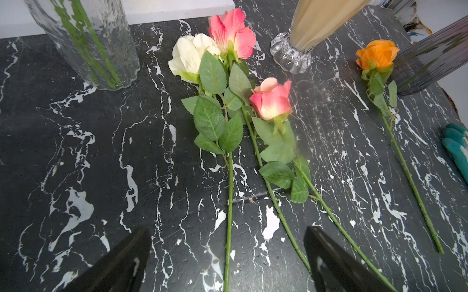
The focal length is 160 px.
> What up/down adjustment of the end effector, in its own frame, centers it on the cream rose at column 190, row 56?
Up 3.3 inches.
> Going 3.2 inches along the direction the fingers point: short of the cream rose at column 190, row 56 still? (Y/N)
Y.
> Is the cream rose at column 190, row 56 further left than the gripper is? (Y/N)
Y.
